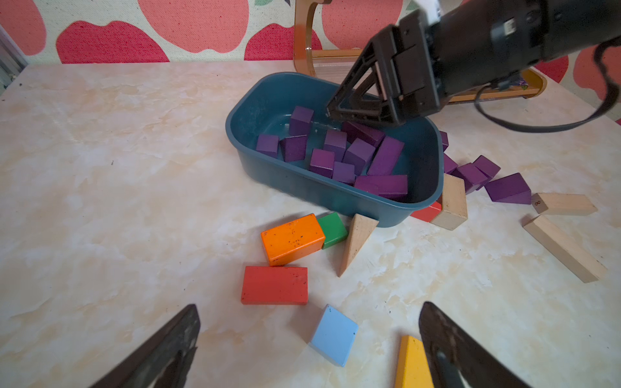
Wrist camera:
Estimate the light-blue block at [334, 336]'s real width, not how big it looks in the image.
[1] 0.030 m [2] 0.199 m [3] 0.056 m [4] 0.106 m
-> 1
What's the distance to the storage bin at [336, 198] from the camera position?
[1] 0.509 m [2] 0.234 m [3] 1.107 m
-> 2
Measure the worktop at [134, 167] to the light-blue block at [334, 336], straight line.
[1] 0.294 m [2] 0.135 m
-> 1
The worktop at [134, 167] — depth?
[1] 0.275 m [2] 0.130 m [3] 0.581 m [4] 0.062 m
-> 1
